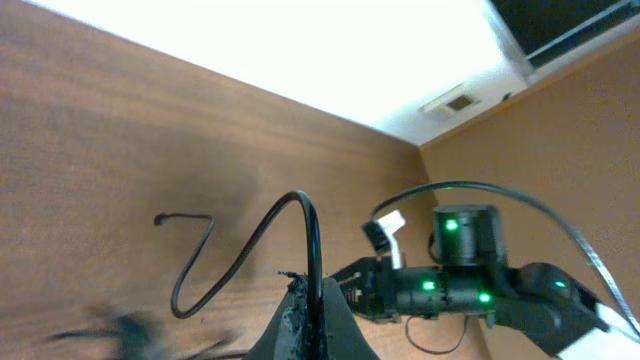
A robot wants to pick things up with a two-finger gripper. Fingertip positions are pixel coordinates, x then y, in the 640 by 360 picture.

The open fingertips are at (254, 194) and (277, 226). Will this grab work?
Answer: Yes

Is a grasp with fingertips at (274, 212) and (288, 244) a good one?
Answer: No

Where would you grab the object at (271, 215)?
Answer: [[266, 194], [296, 263]]

